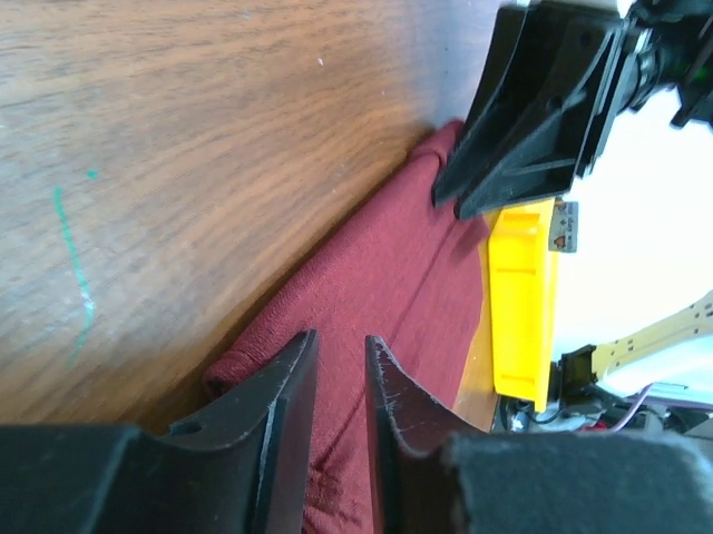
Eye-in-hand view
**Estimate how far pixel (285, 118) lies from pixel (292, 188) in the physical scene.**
Taking depth into account, pixel (292, 188) and pixel (285, 118) are 2.3 cm apart.

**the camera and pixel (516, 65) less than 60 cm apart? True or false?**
True.

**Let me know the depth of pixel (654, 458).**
From the viewpoint of this photo, pixel (654, 458) is 3.2 cm away.

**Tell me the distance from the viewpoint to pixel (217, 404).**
The range from the camera to pixel (217, 404) is 8.5 cm.

